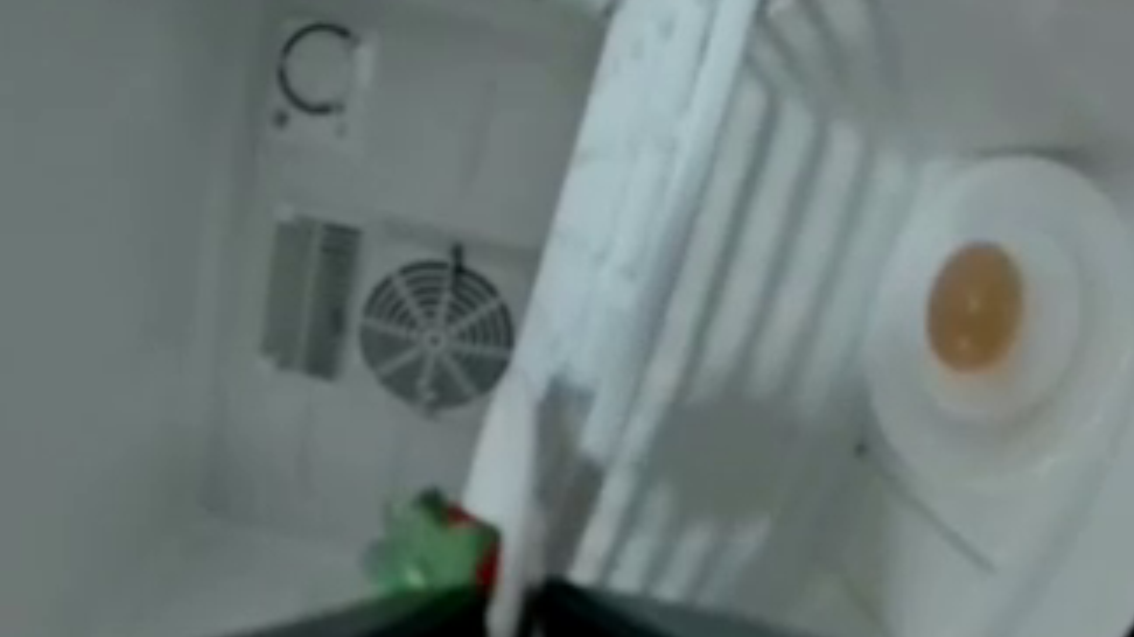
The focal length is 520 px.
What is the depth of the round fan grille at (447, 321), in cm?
28.5
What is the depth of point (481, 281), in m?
0.27
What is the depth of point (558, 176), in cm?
25.7
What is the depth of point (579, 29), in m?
0.23
